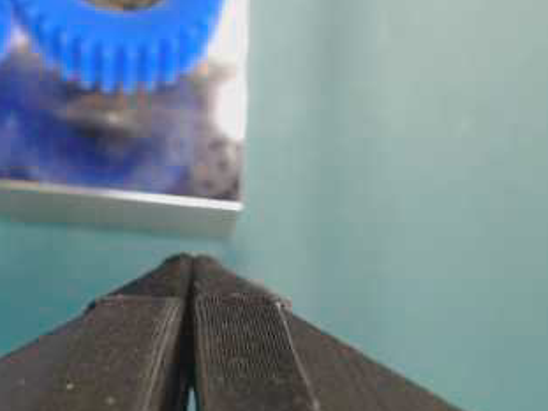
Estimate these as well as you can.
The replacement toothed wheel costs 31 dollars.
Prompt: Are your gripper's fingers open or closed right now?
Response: Closed, or very nearly so

Prompt: What's the distance between point (67,304) and point (376,129)? Report lengths in cm.
Response: approximately 13.1 cm

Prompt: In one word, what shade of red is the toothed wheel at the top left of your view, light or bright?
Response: Blue

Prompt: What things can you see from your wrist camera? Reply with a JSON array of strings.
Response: ["blue gear", "shiny metal plate", "black gripper fingers", "pale teal surface"]

Prompt: Please tell me whether point (274,216) or point (138,46) is farther from the camera.
Response: point (274,216)

Prompt: how far is point (138,46) from the grey plate @ (9,171) in real life
Report lengths in cm.
Response: approximately 6.6 cm

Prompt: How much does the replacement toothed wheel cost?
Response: The replacement toothed wheel costs 31 dollars.

